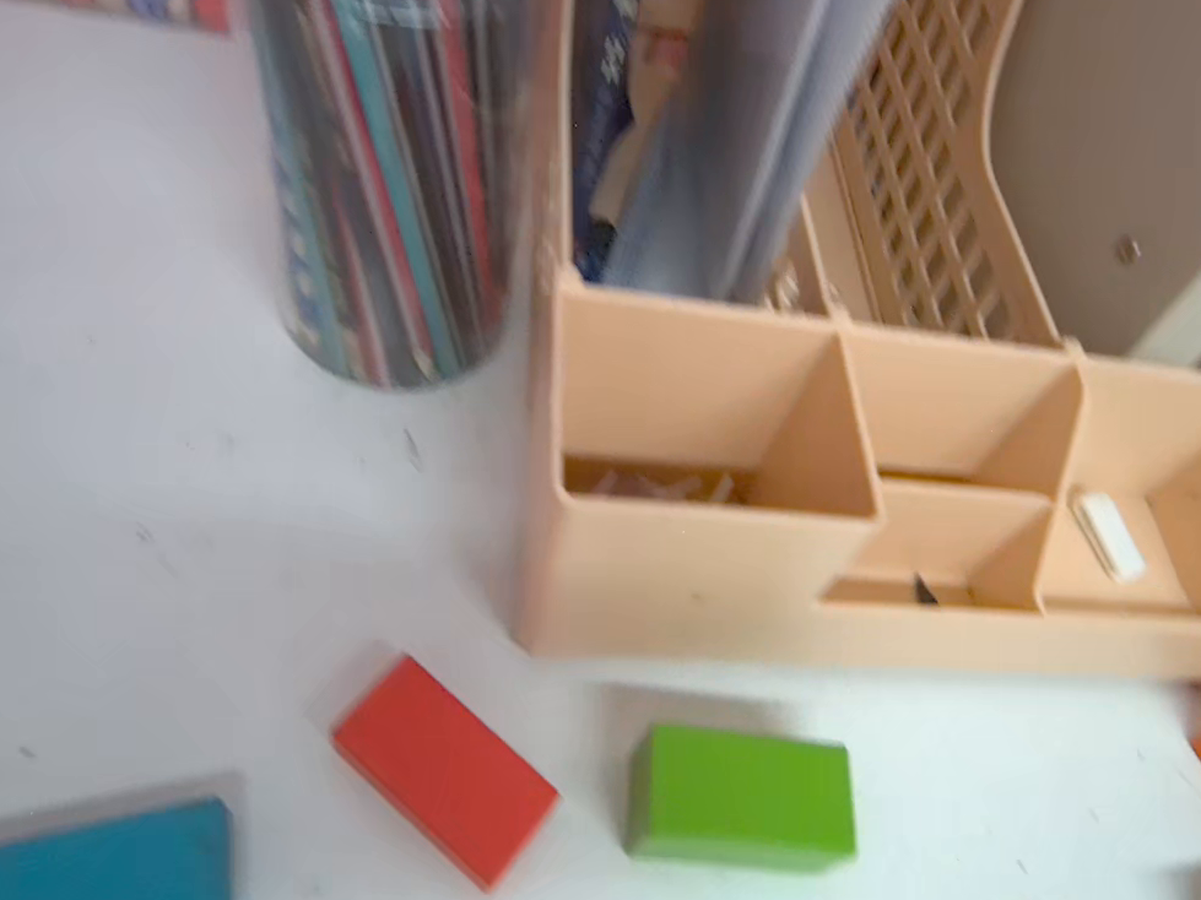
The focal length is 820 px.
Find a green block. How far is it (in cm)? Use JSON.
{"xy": [732, 800], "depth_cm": 22.6}
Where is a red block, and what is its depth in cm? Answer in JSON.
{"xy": [414, 738], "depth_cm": 22.9}
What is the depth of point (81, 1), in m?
0.375
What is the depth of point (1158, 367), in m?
0.267
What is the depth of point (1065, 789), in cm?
28.5
